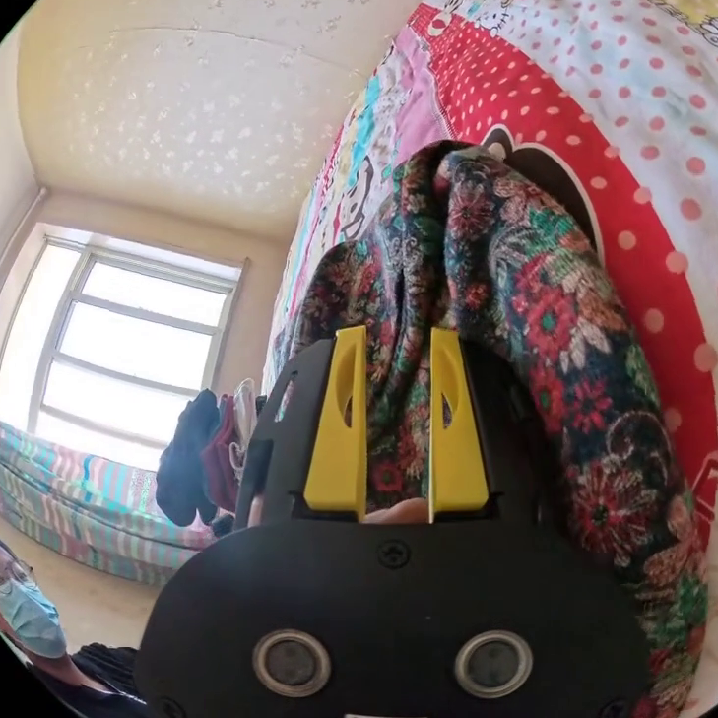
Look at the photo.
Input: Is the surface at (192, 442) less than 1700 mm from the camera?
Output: yes
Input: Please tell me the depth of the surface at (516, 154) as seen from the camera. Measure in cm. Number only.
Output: 11.6
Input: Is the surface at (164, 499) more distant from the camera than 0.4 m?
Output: yes
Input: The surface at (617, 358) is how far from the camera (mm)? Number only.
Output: 50
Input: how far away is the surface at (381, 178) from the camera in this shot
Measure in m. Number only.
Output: 0.343
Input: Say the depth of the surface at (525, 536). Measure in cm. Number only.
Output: 4.4
